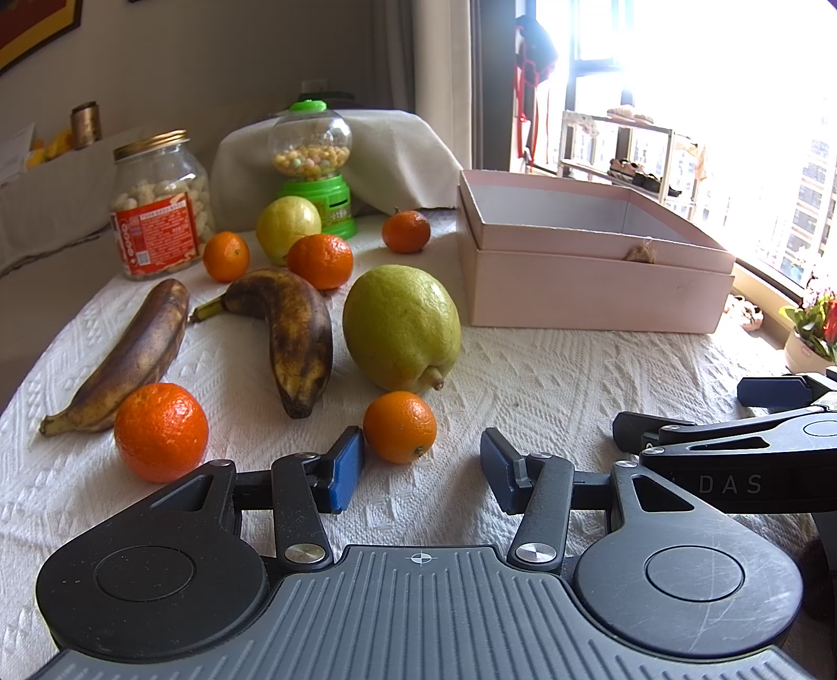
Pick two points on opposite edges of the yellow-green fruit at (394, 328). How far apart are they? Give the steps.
Actual span ≈ 5.5 cm
Endpoints: (343, 328), (460, 328)
Apparent span = 460 − 343 = 117 px
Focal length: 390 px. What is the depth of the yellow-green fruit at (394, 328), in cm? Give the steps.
Depth = focal length × actual span ÷ apparent span = 390 × 5.5 ÷ 117 = 18.3 cm
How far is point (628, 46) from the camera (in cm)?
174.5
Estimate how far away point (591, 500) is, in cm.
9.1
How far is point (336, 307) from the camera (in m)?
0.27
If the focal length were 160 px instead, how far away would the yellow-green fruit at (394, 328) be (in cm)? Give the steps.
Depth = focal length × actual span ÷ apparent span = 160 × 5.5 ÷ 117 = 7.5 cm
